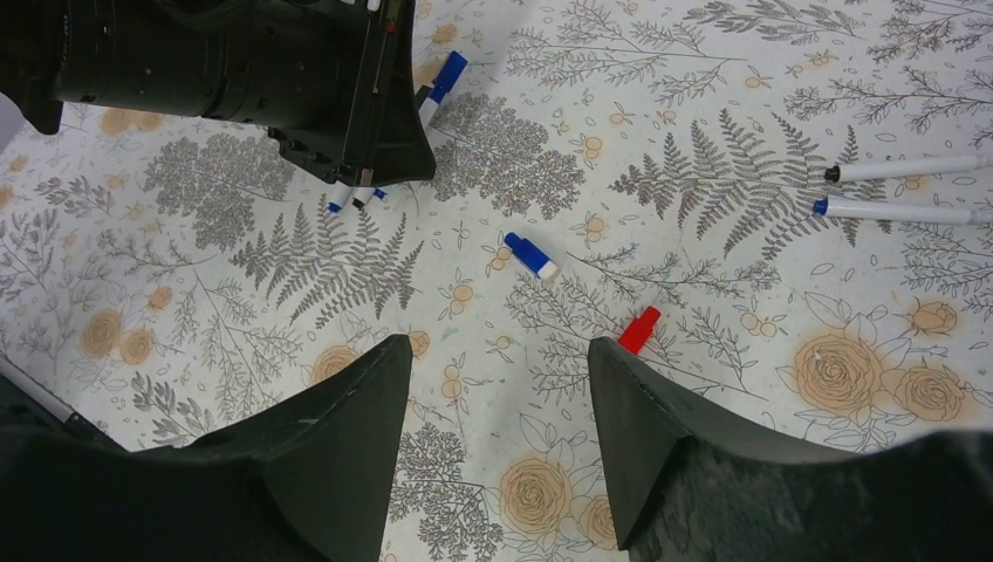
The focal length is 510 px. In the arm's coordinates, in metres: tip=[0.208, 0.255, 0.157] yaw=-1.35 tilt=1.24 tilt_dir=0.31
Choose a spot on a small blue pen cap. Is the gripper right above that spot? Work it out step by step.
Small blue pen cap: pixel (526, 251)
Going straight down, the gripper lands at: (569, 408)
Offset right in the image ≈ -0.021 m
Offset up in the image ≈ 0.095 m
Image right, in the arm's axes = (cos(yaw), sin(yaw)) = (cos(-1.35), sin(-1.35)) = (0.219, -0.976)
Image up, in the arm's axes = (-sin(yaw), cos(yaw)) = (0.976, 0.219)
Move = offset right × image right + offset up × image up = -0.021 × (0.219, -0.976) + 0.095 × (0.976, 0.219) = (0.088, 0.041) m
New position = tip + move = (0.208, 0.255) + (0.088, 0.041) = (0.296, 0.296) m
Length of the move = √(0.088² + 0.041²) = 0.097 m
Lined up (within 0.02 m)? 0.097 ≥ 0.02, so no
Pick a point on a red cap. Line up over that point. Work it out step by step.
Red cap: pixel (636, 336)
Going straight down, the gripper lands at: (569, 408)
Offset right in the image ≈ 0.040 m
Offset up in the image ≈ 0.036 m
Image right, in the arm's axes = (cos(yaw), sin(yaw)) = (cos(-1.35), sin(-1.35)) = (0.219, -0.976)
Image up, in the arm's axes = (-sin(yaw), cos(yaw)) = (0.976, 0.219)
Move = offset right × image right + offset up × image up = 0.040 × (0.219, -0.976) + 0.036 × (0.976, 0.219) = (0.044, -0.031) m
New position = tip + move = (0.208, 0.255) + (0.044, -0.031) = (0.252, 0.224) m
Length of the move = √(0.044² + (-0.031)²) = 0.054 m
Already lined up (within 0.02 m)? 0.054 ≥ 0.02, so no
